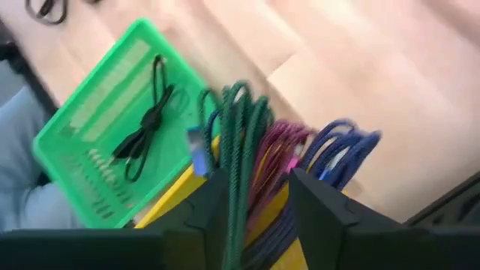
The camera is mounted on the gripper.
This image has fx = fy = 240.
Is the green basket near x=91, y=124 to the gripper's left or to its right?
Left, that's it.
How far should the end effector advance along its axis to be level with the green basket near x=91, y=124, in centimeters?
Close to 12.9 cm.
